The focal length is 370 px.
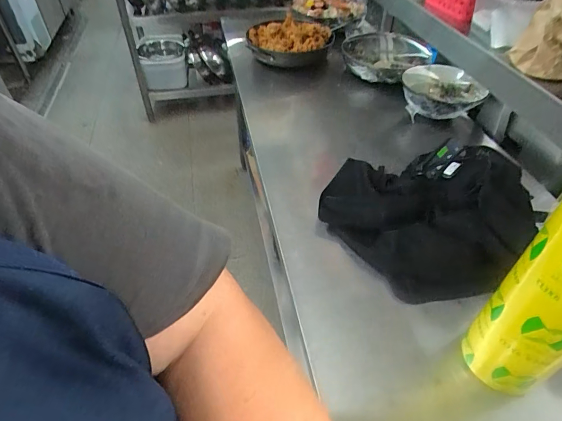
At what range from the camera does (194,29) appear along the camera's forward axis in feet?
7.318

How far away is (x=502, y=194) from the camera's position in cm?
60.5

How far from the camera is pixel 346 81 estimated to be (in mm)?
1185

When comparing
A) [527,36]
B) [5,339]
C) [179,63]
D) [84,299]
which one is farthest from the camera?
[179,63]

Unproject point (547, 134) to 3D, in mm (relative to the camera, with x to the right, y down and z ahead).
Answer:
(639, -183, 896)

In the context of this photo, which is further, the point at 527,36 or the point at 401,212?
the point at 401,212

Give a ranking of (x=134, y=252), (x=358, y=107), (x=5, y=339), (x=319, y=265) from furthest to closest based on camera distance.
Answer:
(x=358, y=107) > (x=319, y=265) > (x=134, y=252) > (x=5, y=339)

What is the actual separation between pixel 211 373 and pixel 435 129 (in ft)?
3.117

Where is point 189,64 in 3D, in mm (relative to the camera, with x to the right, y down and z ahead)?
(-584, -929, 2384)

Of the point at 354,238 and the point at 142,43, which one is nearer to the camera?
the point at 354,238

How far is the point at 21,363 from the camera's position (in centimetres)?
13.3

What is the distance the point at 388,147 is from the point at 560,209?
722 millimetres

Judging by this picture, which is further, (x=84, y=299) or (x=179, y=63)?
(x=179, y=63)

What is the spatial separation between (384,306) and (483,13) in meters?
0.496

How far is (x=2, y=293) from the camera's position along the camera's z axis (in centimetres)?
13.3

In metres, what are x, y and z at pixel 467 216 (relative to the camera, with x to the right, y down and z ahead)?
(0.313, 0.011, 0.627)

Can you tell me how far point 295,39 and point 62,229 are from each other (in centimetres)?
121.6

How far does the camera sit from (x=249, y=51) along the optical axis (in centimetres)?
126.6

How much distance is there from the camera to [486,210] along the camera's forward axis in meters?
0.616

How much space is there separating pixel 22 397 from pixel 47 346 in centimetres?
1.8

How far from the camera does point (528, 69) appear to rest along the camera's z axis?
49.7 centimetres

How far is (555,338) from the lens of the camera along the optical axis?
0.402 meters

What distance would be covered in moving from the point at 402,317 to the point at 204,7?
2.086m
